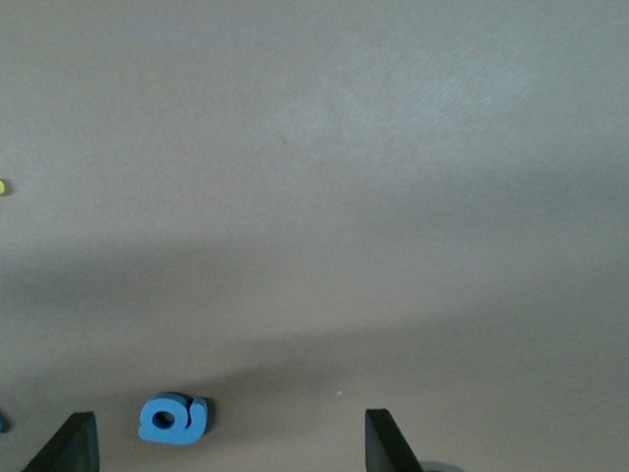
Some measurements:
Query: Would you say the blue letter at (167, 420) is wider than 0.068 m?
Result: No.
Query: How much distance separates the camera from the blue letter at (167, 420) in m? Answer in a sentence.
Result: The camera's distance to the blue letter at (167, 420) comes out to 0.234 m.
